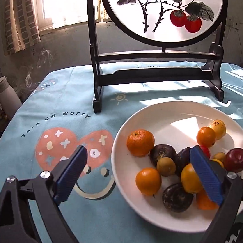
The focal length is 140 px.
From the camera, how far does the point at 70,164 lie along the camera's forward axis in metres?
0.089

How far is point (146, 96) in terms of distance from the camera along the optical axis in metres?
0.341

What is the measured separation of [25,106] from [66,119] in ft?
0.570

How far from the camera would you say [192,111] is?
0.273m

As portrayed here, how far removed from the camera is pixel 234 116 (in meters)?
0.267

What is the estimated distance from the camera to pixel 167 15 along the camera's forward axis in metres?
0.233

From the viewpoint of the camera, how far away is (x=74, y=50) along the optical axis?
849 mm

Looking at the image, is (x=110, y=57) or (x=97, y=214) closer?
(x=97, y=214)

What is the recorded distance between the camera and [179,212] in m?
0.144

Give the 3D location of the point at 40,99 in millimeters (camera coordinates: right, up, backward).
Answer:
(-245, 60, -363)

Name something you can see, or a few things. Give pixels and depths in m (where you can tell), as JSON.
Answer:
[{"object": "dark red plum", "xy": [235, 160], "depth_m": 0.137}, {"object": "white plate", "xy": [174, 113], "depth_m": 0.278}, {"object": "round painted screen", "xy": [160, 3], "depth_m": 0.216}, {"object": "white jug", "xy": [1, 97]}, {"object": "mandarin", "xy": [140, 142], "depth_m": 0.207}]

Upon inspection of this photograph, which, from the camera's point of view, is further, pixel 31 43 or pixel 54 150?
pixel 31 43

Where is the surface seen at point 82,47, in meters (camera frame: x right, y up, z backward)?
(-0.286, 0.500, -0.838)

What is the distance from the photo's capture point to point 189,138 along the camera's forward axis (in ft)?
0.788

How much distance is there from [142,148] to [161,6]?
0.988 feet

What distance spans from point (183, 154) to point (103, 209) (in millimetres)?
142

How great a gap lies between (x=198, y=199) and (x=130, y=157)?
0.125 metres

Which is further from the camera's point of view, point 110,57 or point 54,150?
point 110,57
